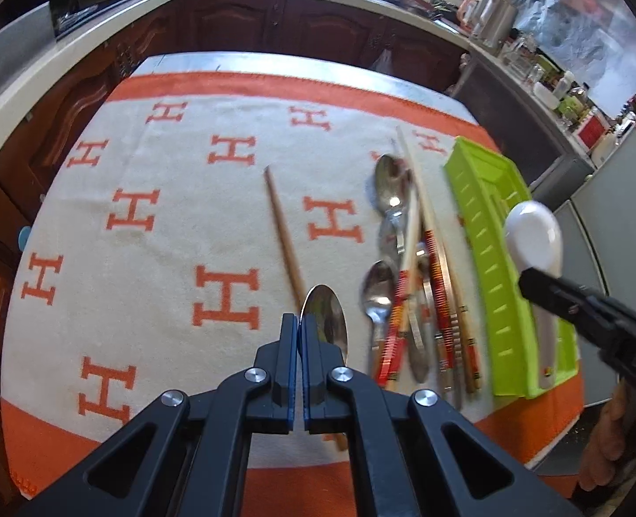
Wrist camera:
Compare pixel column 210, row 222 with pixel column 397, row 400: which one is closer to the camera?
pixel column 397, row 400
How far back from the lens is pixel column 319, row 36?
approximately 70.7 cm
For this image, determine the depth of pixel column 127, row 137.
approximately 22.3 cm
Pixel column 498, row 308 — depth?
approximately 20.9 cm
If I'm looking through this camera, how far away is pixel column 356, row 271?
approximately 21.5 cm
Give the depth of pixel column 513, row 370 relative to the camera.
approximately 17.4 cm
